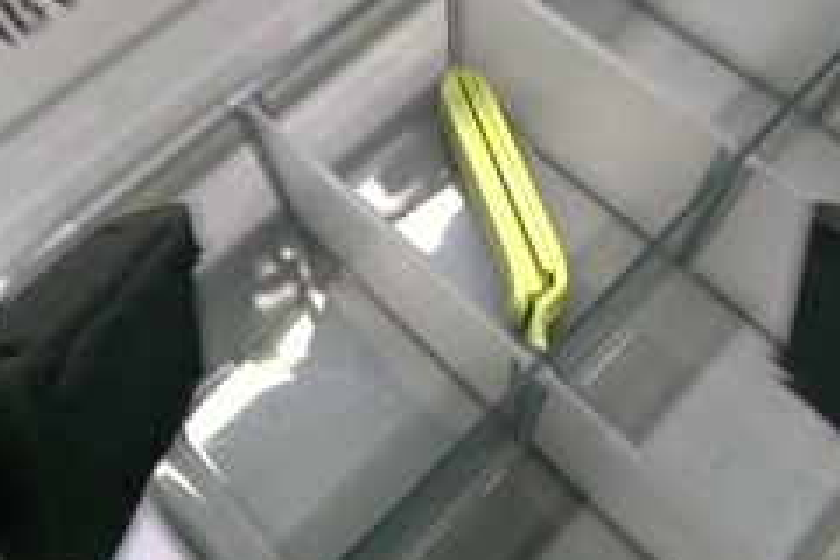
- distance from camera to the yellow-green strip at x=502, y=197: 148 millimetres
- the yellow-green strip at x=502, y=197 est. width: 12 millimetres
